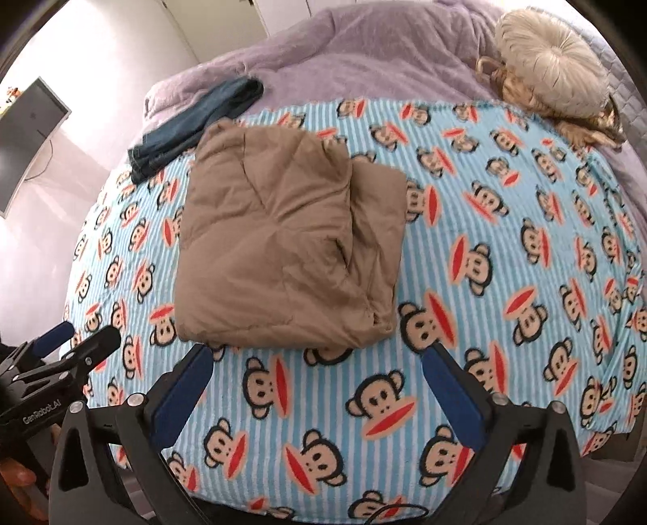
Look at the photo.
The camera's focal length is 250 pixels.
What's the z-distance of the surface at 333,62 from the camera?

About 23.2 inches.

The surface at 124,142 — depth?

About 47.8 inches.

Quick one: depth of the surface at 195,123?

About 21.1 inches.

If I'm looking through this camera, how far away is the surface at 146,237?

About 17.5 inches.

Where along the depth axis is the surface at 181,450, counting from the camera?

About 10.4 inches.

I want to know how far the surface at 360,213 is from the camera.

About 10.6 inches.

